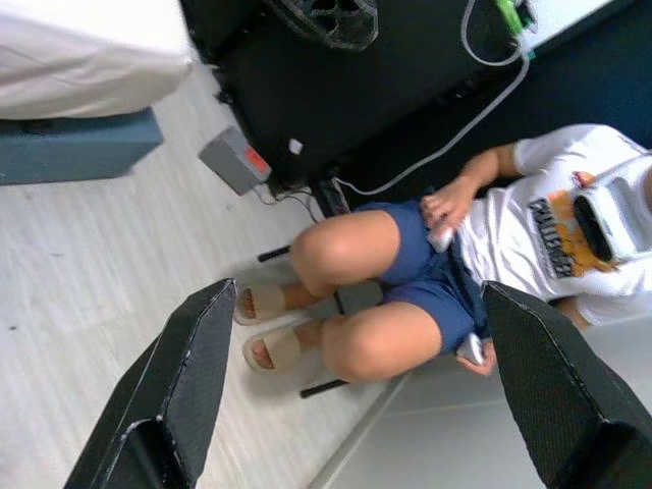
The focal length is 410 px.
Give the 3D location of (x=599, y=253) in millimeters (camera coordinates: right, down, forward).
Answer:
(538, 27, 802)

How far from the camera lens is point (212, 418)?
91 mm

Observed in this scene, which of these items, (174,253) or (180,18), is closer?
(180,18)

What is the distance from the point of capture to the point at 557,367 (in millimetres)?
78

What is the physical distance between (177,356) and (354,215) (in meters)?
0.780

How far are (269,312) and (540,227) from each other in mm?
688

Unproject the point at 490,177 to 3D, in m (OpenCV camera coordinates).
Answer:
(0.408, -0.152, 1.013)

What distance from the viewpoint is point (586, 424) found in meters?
0.068

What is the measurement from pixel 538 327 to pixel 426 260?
33.84 inches

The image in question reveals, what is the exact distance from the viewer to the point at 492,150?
1040mm

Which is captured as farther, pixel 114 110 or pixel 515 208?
pixel 515 208

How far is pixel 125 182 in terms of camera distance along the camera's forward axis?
3.203ft

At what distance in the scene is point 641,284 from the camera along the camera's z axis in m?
0.821

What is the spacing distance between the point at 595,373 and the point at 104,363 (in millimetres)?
897

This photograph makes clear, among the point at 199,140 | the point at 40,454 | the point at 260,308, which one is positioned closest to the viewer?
the point at 40,454

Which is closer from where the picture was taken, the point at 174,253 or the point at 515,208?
the point at 515,208

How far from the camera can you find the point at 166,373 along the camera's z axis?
2.88 inches

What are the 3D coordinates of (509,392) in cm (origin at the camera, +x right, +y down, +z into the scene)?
(4.3, 3.6, 9.6)

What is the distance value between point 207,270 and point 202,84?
1.987 ft

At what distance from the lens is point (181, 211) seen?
1.073m

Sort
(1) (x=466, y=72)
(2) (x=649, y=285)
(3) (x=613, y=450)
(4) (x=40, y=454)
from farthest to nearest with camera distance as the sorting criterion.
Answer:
(1) (x=466, y=72), (2) (x=649, y=285), (4) (x=40, y=454), (3) (x=613, y=450)

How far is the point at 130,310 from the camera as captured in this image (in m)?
0.880
